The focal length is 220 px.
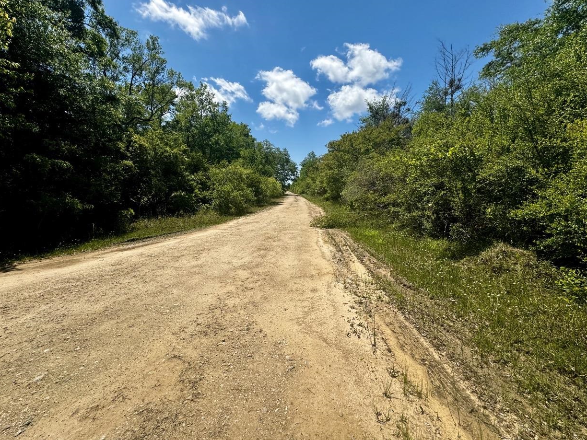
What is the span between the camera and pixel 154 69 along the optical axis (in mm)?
19947

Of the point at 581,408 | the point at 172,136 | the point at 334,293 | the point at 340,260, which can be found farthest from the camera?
the point at 172,136

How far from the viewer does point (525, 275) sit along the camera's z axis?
15.4 feet

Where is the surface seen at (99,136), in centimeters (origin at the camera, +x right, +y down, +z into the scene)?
(-924, -396, 1046)

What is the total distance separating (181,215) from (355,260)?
13.0 metres

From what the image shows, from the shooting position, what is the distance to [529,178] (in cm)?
545

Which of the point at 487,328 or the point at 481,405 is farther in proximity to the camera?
the point at 487,328

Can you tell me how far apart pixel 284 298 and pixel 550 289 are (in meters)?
5.31

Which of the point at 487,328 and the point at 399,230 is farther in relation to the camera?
the point at 399,230

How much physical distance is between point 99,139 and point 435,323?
1465 centimetres

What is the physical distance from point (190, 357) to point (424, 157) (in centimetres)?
779

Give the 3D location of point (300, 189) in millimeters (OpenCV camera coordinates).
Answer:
(1887, -8597, 61807)

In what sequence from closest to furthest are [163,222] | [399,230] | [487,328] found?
[487,328] → [399,230] → [163,222]

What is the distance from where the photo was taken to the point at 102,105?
10.1 m

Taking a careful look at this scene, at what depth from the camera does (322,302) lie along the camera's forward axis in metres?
4.66

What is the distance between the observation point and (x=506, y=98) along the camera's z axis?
21.9ft

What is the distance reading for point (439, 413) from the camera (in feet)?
7.83

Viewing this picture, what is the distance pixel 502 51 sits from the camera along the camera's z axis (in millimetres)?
13276

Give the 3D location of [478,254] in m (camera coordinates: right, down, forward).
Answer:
(5.01, 0.93, 5.90)

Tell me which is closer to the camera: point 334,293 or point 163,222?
point 334,293

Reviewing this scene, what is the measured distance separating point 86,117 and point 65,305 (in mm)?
9298

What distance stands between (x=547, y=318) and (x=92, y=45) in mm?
20825

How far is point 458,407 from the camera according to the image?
2.48m
